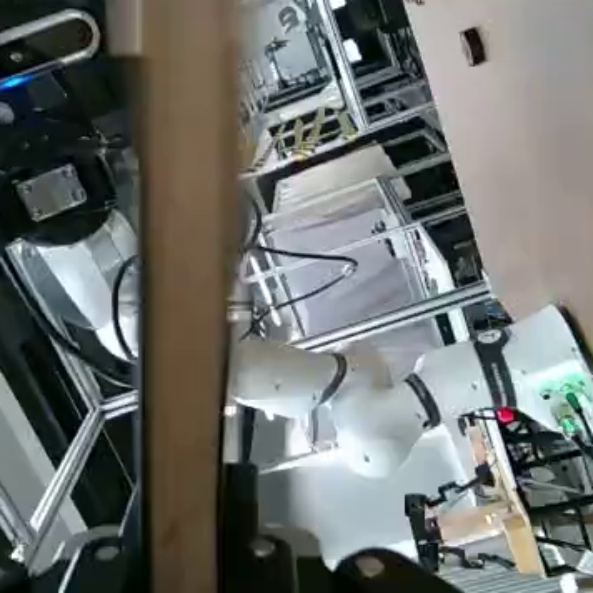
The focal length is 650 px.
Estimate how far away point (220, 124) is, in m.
0.088
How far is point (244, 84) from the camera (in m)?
0.090
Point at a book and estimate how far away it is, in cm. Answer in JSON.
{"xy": [189, 194], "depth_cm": 8.9}
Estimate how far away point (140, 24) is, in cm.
8.2
